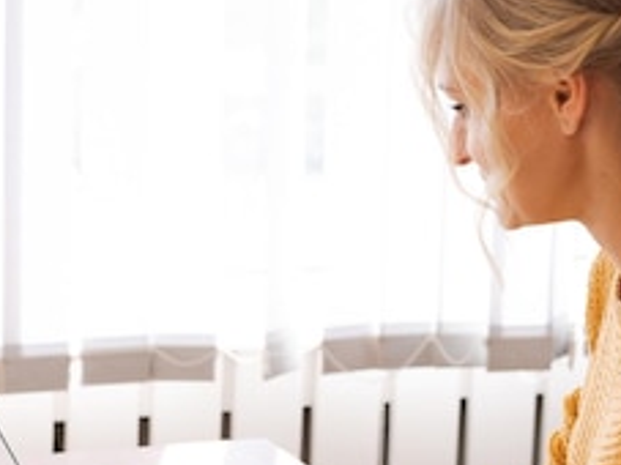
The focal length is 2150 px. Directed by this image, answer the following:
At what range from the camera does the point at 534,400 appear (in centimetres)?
304

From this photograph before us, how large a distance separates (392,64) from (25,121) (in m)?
0.50

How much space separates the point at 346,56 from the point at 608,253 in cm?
109

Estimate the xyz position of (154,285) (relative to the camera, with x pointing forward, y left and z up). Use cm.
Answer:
(273, 20, -7)

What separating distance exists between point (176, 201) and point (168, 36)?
21 cm

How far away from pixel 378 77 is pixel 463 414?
505 millimetres

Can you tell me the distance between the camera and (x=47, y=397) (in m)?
2.76

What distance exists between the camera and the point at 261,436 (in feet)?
9.48

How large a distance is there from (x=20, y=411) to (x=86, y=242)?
0.79 ft

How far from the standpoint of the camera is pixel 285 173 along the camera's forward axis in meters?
2.77

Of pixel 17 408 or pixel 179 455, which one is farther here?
pixel 17 408

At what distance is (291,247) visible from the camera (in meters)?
2.79

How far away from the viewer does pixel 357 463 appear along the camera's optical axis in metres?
2.94

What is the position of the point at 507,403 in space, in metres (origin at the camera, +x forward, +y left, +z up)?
(3.02, -0.28, -0.24)

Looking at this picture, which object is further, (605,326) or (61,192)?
(61,192)

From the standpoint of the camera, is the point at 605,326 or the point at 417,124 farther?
the point at 417,124

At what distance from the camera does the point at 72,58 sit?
2.68m

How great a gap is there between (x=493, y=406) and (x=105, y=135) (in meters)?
0.71

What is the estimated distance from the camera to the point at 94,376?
2.71 metres

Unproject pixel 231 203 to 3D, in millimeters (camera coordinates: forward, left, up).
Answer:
(2790, 103, 37)

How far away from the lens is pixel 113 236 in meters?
2.71

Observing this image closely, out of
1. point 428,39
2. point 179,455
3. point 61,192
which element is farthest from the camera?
point 61,192

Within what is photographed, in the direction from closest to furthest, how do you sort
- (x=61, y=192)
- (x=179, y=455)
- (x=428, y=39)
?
(x=428, y=39), (x=179, y=455), (x=61, y=192)
